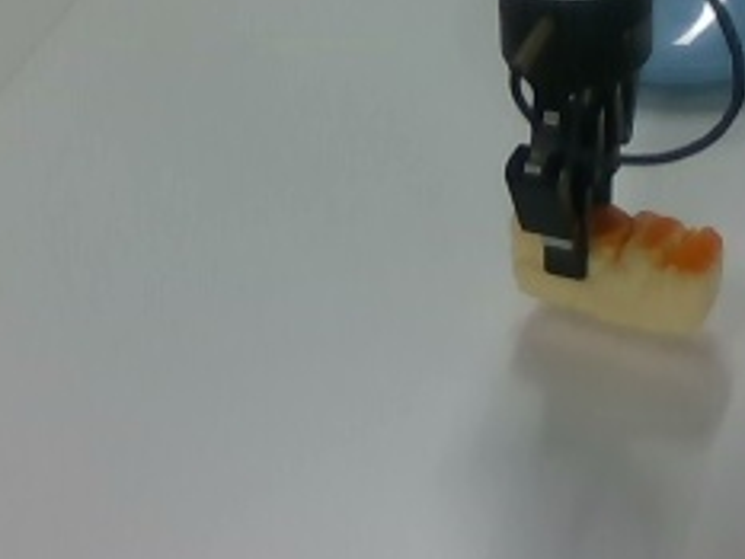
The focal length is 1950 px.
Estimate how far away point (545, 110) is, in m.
0.93
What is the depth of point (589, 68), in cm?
91.5
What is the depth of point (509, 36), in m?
0.93
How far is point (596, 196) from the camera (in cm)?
102.3
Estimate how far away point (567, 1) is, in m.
0.93
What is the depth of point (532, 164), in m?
0.93
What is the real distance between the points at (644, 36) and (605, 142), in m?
0.09
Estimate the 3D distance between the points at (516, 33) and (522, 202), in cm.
8.5
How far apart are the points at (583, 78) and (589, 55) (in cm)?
1.3
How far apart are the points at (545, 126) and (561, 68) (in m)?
0.03
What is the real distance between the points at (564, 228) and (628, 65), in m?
0.09
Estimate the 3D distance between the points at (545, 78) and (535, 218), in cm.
8.0
